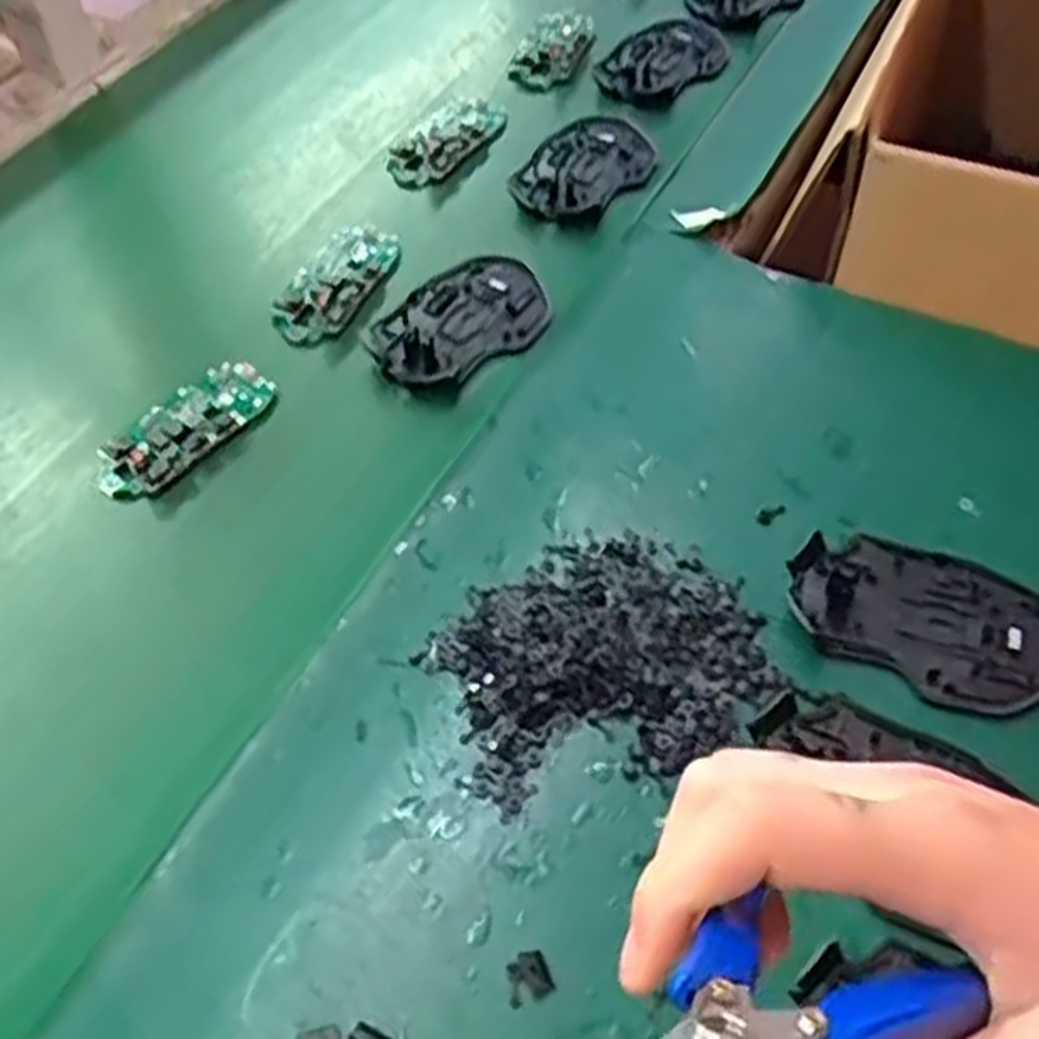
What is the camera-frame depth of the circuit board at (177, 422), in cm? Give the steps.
Edges: (101, 493), (258, 372)
True size parallel to the image plane ≈ 10.0 cm
Apparent size = √((258 − 101)² + (493 − 372)²) = 198 px
Focal length ≈ 1100 px
Depth = focal length × true size ÷ apparent size = 1100 × 10.0 ÷ 198 = 55.6 cm
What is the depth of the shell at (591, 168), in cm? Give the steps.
Edges: (522, 208), (640, 129)
True size parallel to the image plane ≈ 8.9 cm
Apparent size = √((640 − 522)² + (208 − 129)²) = 142 px
Depth = focal length × true size ÷ apparent size = 1100 × 8.9 ÷ 142 = 68.9 cm
